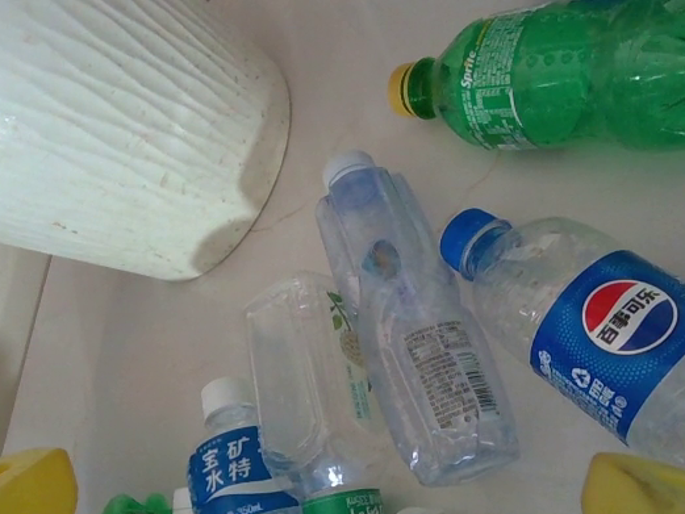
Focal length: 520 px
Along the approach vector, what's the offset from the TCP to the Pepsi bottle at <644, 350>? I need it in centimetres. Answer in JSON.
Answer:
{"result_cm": 6.5}
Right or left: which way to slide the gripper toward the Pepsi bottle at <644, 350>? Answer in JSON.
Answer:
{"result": "right"}
